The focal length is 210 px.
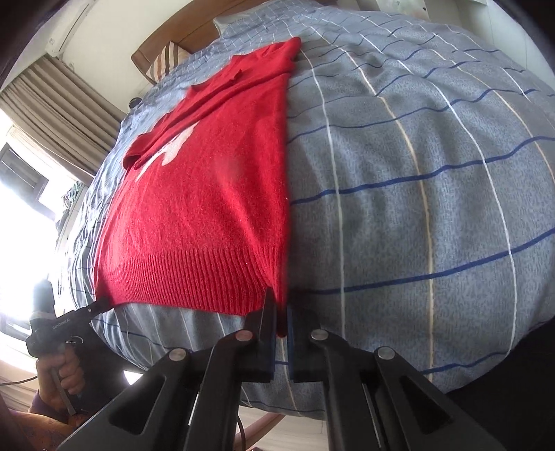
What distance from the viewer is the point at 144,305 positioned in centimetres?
18.2

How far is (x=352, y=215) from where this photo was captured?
97mm

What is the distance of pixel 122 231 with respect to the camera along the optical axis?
0.21 metres

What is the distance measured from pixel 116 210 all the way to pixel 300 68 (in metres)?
0.33

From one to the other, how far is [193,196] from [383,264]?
14.0 centimetres

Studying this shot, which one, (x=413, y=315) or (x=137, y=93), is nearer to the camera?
(x=413, y=315)

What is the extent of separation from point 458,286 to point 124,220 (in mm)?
312

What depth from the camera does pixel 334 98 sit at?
0.14m

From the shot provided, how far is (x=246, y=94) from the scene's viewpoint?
0.669 ft

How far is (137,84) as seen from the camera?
140.6 cm

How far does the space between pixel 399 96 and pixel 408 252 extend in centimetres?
12.0

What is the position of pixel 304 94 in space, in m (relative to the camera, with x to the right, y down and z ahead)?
(0.022, -0.131, 0.162)

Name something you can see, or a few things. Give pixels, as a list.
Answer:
- wooden headboard (180, 38)
- curtained window (42, 115)
- striped pillow (163, 62)

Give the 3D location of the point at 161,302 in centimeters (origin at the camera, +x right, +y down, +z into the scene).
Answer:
(-10.6, 5.7, 16.4)

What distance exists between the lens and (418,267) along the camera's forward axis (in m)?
0.08

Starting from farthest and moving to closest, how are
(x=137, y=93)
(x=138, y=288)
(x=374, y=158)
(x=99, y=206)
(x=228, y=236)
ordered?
(x=137, y=93) > (x=99, y=206) > (x=138, y=288) > (x=228, y=236) > (x=374, y=158)

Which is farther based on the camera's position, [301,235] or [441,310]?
[301,235]

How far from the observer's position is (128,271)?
182 millimetres
